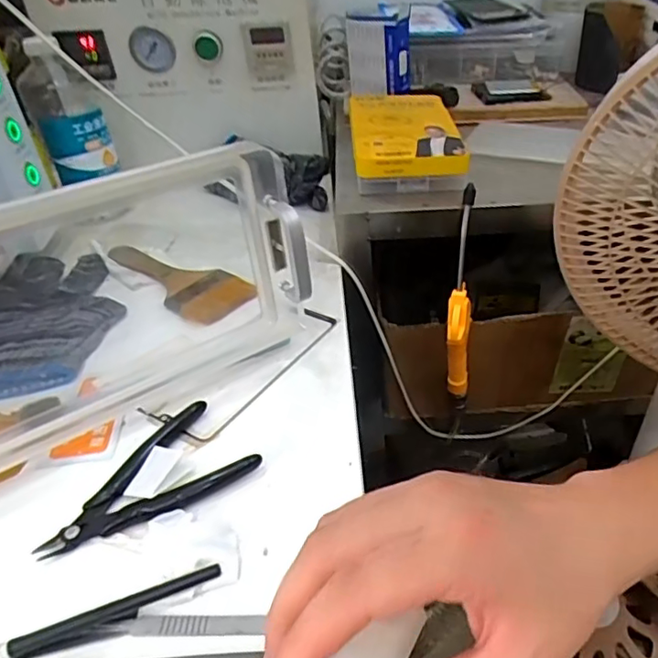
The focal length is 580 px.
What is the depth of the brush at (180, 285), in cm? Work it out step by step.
Opposite edges: (108, 257), (257, 295)
Physical size across the view ≈ 13.8 cm
Apparent size = √((257 - 108)² + (295 - 257)²) = 154 px
Distance from the camera = focal length × physical size / apparent size = 580 × 13.8 / 154 = 52.0 cm
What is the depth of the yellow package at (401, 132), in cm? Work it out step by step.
Opposite edges: (353, 152), (469, 152)
Physical size across the view ≈ 12.0 cm
Apparent size = 469 - 353 = 116 px
Distance from the camera = focal length × physical size / apparent size = 580 × 12.0 / 116 = 60.0 cm
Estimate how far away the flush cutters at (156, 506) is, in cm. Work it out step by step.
Opposite edges: (33, 553), (262, 458)
Physical size across the view ≈ 14.7 cm
Apparent size = √((262 - 33)² + (553 - 458)²) = 248 px
Distance from the camera = focal length × physical size / apparent size = 580 × 14.7 / 248 = 34.4 cm
